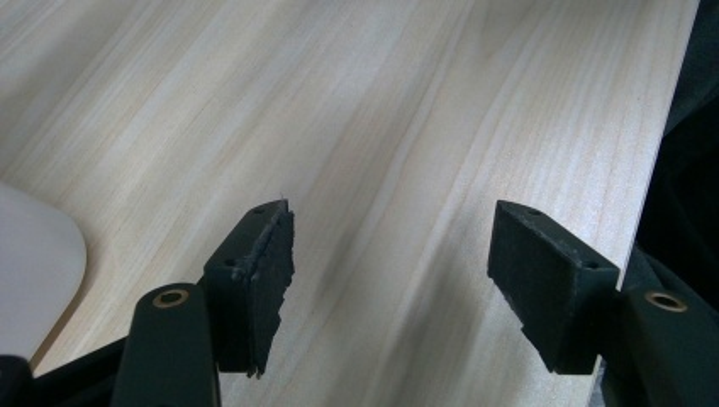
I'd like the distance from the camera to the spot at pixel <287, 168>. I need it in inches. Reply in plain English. Relative to the camera, the spot at pixel <287, 168> sits at a depth of 5.6 inches.
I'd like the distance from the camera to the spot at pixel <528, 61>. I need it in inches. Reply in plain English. Relative to the camera, the spot at pixel <528, 61> sits at a depth of 5.9 inches.
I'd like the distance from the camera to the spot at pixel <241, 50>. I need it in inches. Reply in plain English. Relative to the camera, the spot at pixel <241, 50> sits at a depth of 6.4 inches.
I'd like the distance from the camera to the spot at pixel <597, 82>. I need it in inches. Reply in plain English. Relative to the camera, the spot at pixel <597, 82> sits at a depth of 5.7 inches.
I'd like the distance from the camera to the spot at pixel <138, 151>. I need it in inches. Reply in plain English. Relative to the camera, the spot at pixel <138, 151> sits at a depth of 5.8 inches.
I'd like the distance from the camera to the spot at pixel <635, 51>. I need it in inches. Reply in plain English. Relative to the camera, the spot at pixel <635, 51> sits at a depth of 5.9 inches.
